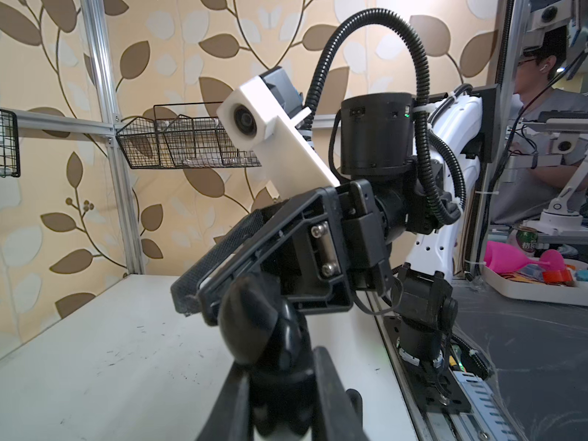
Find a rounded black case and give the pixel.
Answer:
[259,318]

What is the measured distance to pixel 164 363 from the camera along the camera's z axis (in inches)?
16.60

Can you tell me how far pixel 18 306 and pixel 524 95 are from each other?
1.192 metres

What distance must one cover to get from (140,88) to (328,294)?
2.675ft

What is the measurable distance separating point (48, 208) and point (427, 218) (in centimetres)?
75.1

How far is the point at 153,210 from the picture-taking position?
0.770m

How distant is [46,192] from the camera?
0.535 metres

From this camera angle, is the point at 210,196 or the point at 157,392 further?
the point at 210,196

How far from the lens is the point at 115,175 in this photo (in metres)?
0.718

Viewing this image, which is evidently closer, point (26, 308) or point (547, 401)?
point (547, 401)

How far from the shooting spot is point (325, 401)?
0.068 meters

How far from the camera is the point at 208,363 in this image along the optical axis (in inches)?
16.65

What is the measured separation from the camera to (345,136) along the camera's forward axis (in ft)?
0.702

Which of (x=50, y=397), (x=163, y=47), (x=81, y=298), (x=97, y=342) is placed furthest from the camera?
(x=163, y=47)

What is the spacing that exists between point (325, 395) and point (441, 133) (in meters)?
0.348

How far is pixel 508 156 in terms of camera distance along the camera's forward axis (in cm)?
62.3

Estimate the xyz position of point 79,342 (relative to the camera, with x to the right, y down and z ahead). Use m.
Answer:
(-0.426, 0.226, 0.470)

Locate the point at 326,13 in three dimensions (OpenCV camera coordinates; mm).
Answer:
(79, -474, 611)
